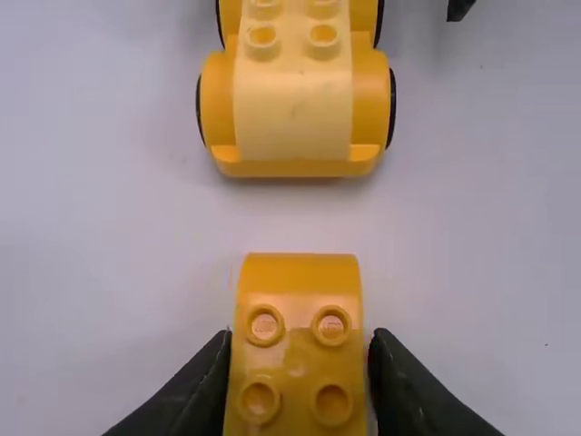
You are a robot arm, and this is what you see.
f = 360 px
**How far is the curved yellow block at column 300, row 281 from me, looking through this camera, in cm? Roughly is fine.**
9 cm.

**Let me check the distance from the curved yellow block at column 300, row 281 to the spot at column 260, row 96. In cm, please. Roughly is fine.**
5 cm.

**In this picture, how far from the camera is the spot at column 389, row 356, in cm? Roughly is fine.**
8 cm.

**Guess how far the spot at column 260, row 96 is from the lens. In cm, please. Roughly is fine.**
9 cm.

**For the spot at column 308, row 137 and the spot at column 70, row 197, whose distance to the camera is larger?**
The spot at column 70, row 197.

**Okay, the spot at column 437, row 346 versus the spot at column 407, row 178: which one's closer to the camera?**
The spot at column 437, row 346.

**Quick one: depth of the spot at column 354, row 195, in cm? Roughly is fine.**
12 cm.

